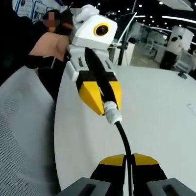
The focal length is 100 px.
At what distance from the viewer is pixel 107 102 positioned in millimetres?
146

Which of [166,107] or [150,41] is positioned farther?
[150,41]

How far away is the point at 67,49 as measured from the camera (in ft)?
0.60

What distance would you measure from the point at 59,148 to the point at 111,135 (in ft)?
0.47

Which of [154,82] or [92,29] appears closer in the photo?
[92,29]

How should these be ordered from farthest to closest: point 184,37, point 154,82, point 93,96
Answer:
1. point 184,37
2. point 154,82
3. point 93,96

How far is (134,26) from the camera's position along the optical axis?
414.2 centimetres

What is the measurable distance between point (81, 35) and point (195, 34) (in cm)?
625.1

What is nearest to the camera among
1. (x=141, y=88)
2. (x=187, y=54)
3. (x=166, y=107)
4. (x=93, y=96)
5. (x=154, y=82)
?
(x=93, y=96)

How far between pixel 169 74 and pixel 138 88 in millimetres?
444

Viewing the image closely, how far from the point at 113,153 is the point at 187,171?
0.22 m

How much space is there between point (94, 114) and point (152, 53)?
187.21 inches

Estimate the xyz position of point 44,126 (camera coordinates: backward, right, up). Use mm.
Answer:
(-288, -173, -82)

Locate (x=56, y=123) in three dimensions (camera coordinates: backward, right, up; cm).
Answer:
(-29.3, -12.9, -7.2)

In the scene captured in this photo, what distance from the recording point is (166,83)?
0.54 m

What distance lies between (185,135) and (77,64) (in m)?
0.38

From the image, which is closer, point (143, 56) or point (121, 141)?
point (121, 141)

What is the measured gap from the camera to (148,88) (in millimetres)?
466

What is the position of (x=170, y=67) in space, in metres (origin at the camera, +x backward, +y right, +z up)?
(-2.713, 2.319, 1.060)

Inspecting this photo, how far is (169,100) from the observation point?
396 mm

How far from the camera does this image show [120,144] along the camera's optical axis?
24.2cm

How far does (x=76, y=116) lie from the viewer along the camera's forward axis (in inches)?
12.47

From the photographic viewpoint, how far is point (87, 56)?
7.69 inches
